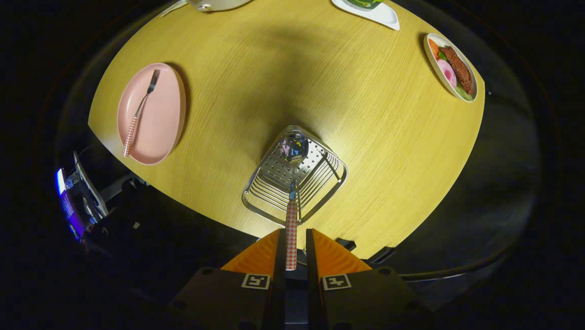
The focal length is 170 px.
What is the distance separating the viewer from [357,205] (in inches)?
11.06

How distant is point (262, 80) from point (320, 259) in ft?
0.831

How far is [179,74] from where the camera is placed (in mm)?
200

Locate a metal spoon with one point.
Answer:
(292, 202)

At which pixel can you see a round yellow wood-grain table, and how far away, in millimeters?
[377,132], 233 millimeters

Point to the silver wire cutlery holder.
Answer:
(296, 174)

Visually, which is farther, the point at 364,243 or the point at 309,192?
the point at 364,243

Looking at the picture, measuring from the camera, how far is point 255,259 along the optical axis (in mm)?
90

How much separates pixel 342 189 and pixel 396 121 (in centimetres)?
16.3

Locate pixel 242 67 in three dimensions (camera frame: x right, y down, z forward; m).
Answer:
(-0.079, -0.171, 0.203)

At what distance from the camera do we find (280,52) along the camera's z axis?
194 millimetres

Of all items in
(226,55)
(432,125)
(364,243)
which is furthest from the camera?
(364,243)

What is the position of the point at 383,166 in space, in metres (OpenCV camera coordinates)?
(0.154, 0.003, 0.253)

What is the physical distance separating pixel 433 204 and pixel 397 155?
0.211 m

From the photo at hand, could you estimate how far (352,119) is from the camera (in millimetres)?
229

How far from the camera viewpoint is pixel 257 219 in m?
0.301

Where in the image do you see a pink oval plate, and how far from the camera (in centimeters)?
[166, 126], 22.7 centimeters

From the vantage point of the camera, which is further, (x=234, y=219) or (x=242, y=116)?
(x=234, y=219)

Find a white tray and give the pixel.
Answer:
(388,16)

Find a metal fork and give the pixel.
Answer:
(134, 125)

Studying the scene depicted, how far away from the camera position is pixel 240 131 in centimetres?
24.1

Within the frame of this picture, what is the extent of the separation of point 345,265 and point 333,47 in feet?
0.988

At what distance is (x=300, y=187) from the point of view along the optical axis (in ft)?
0.858
